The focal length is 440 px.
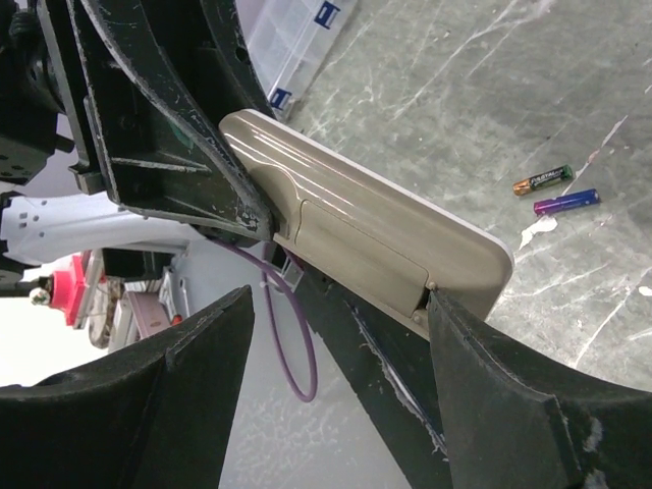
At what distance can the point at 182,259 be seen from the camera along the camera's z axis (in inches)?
32.50

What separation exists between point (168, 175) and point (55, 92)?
3.18 inches

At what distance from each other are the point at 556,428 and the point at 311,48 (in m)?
0.56

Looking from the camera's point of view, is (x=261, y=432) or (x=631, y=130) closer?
(x=631, y=130)

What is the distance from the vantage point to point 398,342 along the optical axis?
1.360 ft

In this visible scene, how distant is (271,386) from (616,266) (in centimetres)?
42.1

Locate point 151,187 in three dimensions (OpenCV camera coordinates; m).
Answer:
(-0.080, -0.026, 0.208)

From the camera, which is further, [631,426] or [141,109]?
[141,109]

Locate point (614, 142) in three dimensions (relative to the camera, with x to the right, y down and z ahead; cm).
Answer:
(19.8, -7.0, 28.8)

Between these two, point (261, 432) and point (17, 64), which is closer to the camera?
point (17, 64)

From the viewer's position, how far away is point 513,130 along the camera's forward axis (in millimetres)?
347

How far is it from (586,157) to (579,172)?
0.038 feet

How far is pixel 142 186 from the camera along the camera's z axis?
206 millimetres

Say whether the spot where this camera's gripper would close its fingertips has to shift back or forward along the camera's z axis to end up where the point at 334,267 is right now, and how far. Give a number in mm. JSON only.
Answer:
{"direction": "forward", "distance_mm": 22}

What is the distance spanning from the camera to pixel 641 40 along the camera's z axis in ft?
0.92

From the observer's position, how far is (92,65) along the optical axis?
17.7cm

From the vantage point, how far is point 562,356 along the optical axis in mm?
300

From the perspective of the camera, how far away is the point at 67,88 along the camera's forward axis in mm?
191

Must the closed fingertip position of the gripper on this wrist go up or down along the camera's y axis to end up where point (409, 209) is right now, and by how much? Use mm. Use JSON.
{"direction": "up", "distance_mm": 30}

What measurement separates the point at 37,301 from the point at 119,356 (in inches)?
59.42

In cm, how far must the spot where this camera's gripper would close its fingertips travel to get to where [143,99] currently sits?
12.1

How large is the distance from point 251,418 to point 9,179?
0.41 m

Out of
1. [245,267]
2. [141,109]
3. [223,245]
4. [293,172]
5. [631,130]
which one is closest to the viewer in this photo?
[293,172]

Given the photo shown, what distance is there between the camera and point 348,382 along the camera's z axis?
45.8cm

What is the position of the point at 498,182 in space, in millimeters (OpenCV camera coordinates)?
(142, -50, 353)

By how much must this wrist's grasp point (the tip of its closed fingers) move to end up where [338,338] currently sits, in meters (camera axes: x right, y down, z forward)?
(0.010, 0.083, 0.326)

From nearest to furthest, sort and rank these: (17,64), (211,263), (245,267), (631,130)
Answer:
(17,64) → (631,130) → (245,267) → (211,263)
